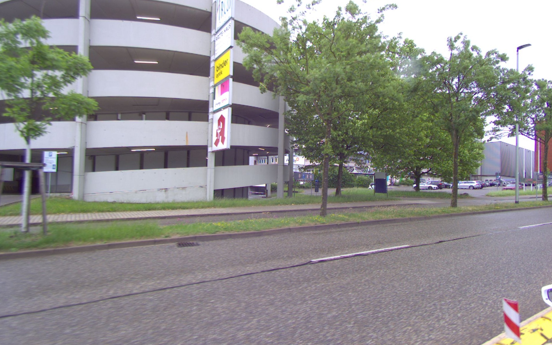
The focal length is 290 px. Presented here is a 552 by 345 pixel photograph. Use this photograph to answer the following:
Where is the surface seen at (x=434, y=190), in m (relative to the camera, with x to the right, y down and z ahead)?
(16.93, 1.88, 30.52)

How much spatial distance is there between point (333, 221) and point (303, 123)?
1327 centimetres

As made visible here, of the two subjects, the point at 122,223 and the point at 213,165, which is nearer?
the point at 122,223

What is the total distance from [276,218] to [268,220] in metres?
0.58

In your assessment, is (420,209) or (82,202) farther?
(82,202)

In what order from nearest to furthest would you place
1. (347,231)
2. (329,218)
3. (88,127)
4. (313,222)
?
(347,231)
(313,222)
(329,218)
(88,127)

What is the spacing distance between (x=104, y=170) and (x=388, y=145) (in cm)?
1980

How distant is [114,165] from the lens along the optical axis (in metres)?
21.0

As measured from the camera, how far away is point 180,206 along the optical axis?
15454 mm

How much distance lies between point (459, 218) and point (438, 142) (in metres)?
19.8

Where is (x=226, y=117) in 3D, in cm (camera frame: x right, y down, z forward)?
(-285, -304, 1664)

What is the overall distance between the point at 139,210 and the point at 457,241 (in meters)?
13.0

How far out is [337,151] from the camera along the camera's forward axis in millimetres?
24966

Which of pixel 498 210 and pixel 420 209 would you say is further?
pixel 498 210

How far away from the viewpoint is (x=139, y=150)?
21140 millimetres

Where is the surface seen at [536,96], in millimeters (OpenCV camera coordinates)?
(19517, -5460, 21358)

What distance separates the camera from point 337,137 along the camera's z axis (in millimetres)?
18995

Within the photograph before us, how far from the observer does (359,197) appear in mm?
22201

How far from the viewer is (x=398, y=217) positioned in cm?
1183

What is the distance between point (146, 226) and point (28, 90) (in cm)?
406

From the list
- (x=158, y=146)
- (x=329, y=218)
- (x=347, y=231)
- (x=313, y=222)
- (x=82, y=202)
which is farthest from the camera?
(x=158, y=146)

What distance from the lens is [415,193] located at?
29.9 metres

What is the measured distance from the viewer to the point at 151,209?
14.2 metres
